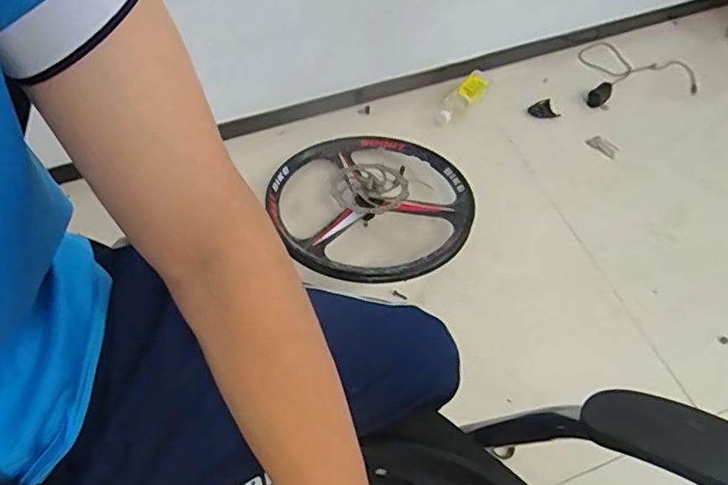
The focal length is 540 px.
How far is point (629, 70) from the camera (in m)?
1.376
